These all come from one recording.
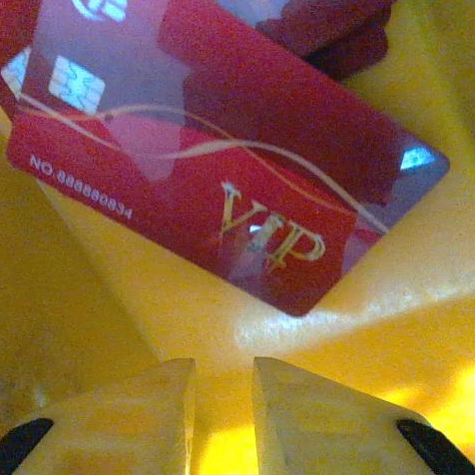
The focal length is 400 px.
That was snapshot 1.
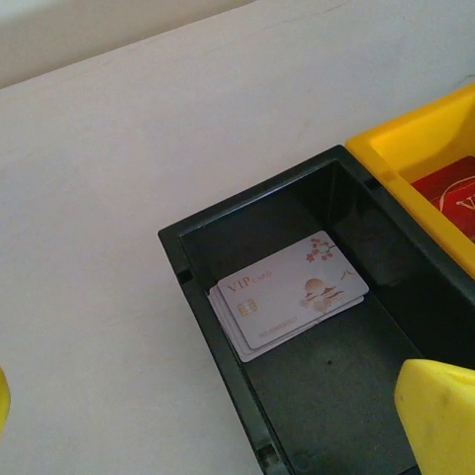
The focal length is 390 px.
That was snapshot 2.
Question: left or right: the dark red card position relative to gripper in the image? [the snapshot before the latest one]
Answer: Left

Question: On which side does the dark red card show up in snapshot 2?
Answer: Right

